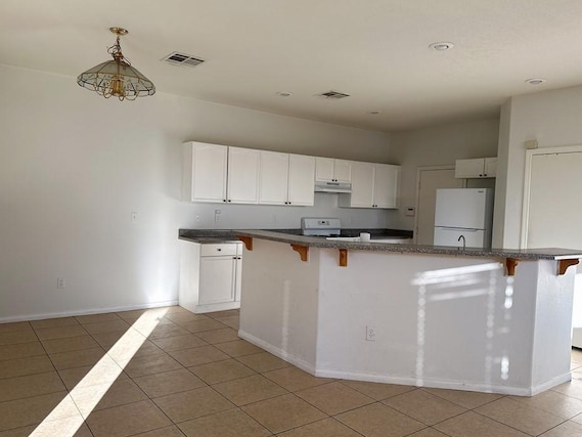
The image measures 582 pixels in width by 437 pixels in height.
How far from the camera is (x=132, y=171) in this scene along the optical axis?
5.33 meters

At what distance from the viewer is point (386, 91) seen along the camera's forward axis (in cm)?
503

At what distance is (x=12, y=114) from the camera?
460 cm

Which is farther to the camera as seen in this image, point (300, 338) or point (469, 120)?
point (469, 120)

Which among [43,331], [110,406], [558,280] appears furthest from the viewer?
[43,331]

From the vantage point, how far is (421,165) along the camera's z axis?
7257mm

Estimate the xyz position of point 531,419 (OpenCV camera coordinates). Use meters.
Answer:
(1.58, 1.32, 2.89)

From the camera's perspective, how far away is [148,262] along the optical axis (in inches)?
217

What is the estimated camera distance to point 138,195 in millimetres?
5396

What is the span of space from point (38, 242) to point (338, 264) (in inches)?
132

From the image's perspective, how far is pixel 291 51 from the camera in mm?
3835

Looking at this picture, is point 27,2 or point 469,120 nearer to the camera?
point 27,2

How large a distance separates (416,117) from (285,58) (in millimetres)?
2974

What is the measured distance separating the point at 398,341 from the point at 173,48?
3070 mm

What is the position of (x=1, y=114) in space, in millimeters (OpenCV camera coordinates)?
(-2953, -1064, 4539)

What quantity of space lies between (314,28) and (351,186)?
12.9 feet

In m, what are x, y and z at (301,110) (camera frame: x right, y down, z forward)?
(0.14, -1.51, 6.15)

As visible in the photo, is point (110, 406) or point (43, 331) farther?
point (43, 331)

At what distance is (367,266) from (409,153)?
4543 mm

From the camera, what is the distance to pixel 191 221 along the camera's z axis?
582 cm

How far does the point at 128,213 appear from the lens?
210 inches

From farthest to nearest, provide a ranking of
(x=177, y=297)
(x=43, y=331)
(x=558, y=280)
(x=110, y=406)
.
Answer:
(x=177, y=297) → (x=43, y=331) → (x=558, y=280) → (x=110, y=406)

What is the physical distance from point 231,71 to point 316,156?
2.71 meters
